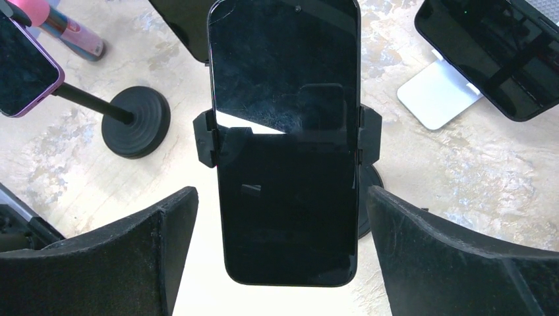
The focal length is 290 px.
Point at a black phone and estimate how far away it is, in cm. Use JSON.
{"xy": [286, 49], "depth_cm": 13.1}
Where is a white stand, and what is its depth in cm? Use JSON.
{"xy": [437, 95], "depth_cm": 33.0}
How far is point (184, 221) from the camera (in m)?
0.130
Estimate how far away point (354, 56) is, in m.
0.127
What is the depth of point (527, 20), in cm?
22.4
